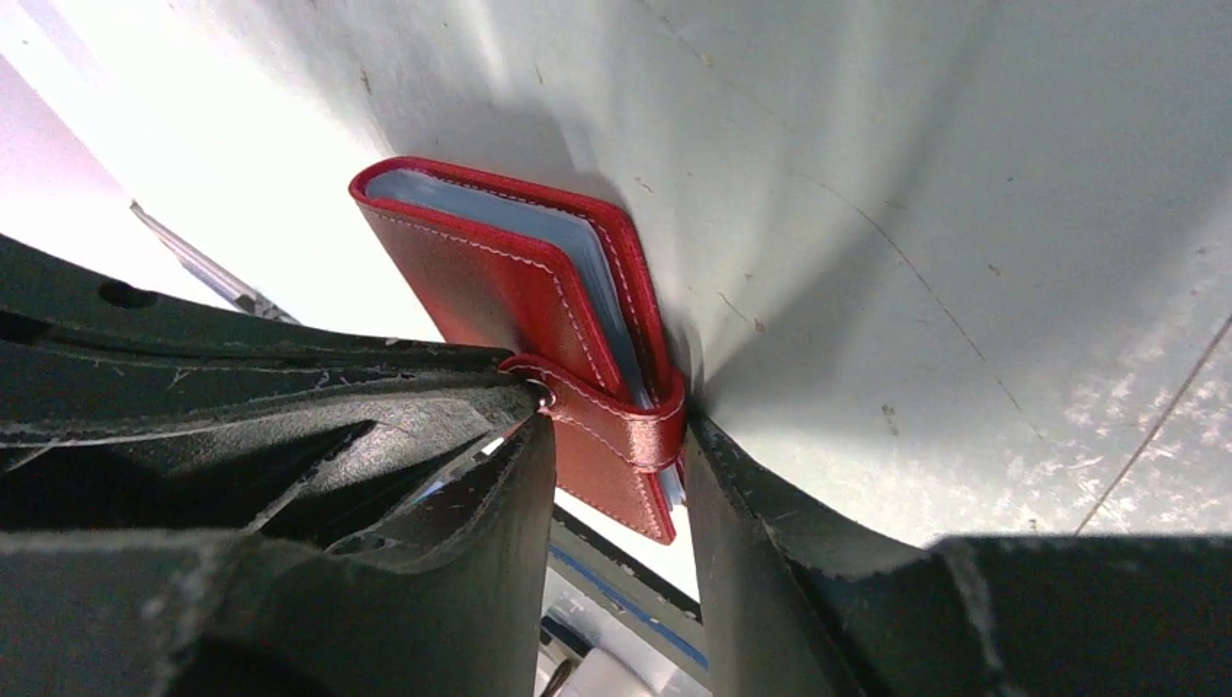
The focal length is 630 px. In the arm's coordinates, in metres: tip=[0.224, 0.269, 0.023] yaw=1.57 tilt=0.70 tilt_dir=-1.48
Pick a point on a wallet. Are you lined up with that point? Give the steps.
Wallet: at (515, 253)
Where the gripper would land if it went straight down: (618, 423)
Gap right in the picture ≈ -0.019 m
Gap up in the picture ≈ 0.049 m
Picture right, in the arm's axes = (cos(yaw), sin(yaw)) = (cos(1.57), sin(1.57)) = (0.001, 1.000)
Picture up, in the arm's axes = (-sin(yaw), cos(yaw)) = (-1.000, 0.001)
Move = gap right × picture right + gap up × picture up = -0.019 × (0.001, 1.000) + 0.049 × (-1.000, 0.001) = (-0.049, -0.019) m
Target = tip + move = (0.224, 0.269) + (-0.049, -0.019) = (0.175, 0.250) m
Distance to move = √((-0.049)² + (-0.019)²) = 0.053 m
Lined up (within 0.02 m)? 0.053 ≥ 0.02, so no
